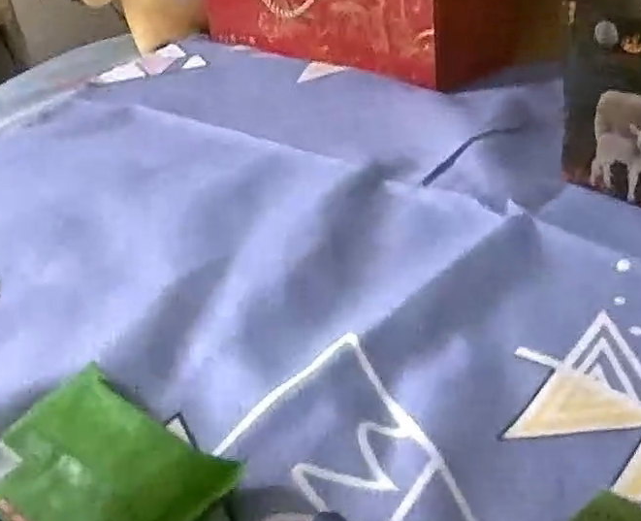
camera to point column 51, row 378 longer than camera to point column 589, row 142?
No
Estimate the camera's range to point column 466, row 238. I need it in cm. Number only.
27.5
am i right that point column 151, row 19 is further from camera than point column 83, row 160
Yes
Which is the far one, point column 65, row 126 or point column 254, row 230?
point column 65, row 126
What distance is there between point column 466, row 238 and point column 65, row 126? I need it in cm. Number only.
28.5
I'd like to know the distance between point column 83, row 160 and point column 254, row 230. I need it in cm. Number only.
14.3
